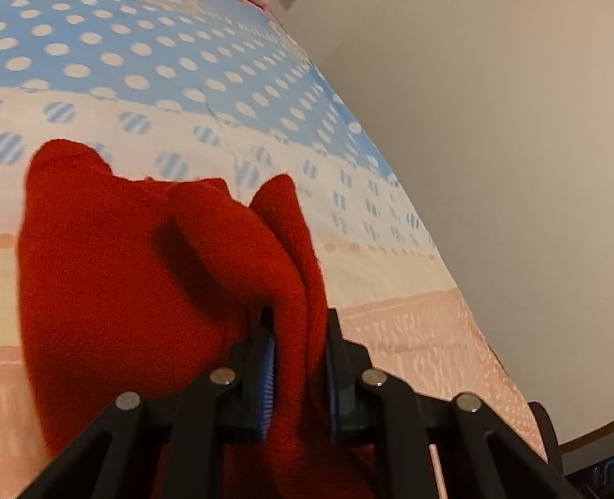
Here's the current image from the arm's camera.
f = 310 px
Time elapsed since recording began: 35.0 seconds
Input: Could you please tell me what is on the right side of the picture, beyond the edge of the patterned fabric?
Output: A plain, bare wall
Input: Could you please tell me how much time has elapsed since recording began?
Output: 35.0 seconds have elapsed since recording began.
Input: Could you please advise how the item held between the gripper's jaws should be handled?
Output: Grip the fold and lift gently
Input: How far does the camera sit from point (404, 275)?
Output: Roughly 39.7 cm.
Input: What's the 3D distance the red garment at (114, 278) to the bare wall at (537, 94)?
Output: Best guess: 142.5 cm.
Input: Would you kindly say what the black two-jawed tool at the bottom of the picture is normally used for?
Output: Grasping and holding objects
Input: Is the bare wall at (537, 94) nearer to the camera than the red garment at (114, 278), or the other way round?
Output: the red garment
